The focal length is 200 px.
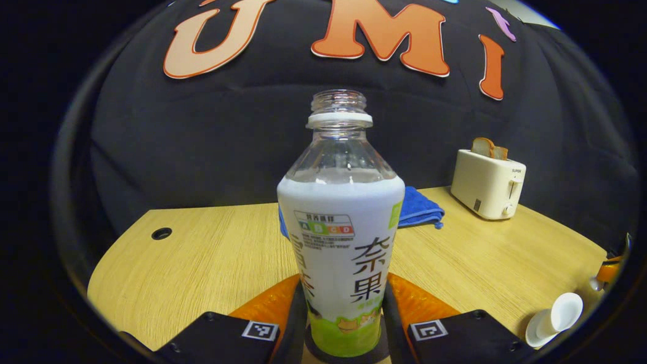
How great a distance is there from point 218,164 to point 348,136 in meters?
0.183

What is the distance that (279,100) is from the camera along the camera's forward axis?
0.595ft

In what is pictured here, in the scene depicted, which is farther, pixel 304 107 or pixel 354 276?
pixel 304 107

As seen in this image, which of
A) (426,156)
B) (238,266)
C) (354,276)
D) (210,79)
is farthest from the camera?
(426,156)

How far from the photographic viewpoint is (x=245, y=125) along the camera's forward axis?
0.613 feet

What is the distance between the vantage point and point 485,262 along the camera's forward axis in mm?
99

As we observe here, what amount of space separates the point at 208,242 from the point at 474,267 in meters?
0.209

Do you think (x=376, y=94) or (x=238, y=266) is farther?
(x=376, y=94)

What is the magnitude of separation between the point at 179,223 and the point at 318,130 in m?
0.189

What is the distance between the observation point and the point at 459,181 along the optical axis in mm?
218

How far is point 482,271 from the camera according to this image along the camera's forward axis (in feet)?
0.298

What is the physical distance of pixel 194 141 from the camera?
7.26 inches

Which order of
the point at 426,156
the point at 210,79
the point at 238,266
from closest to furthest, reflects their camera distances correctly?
the point at 238,266 → the point at 210,79 → the point at 426,156

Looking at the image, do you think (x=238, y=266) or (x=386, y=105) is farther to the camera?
(x=386, y=105)

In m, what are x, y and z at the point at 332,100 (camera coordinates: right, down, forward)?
(0.003, -0.035, 0.069)

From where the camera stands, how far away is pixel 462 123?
0.212 meters

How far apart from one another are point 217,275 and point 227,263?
14 mm

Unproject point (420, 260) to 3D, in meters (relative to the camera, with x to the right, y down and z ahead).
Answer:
(0.067, 0.063, 0.117)

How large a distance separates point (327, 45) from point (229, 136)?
0.151 m

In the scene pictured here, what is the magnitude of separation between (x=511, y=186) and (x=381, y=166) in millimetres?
198

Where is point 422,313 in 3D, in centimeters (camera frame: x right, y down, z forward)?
(4.5, 7.1, 6.4)

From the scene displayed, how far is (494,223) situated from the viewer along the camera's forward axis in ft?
0.496

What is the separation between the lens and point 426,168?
236mm
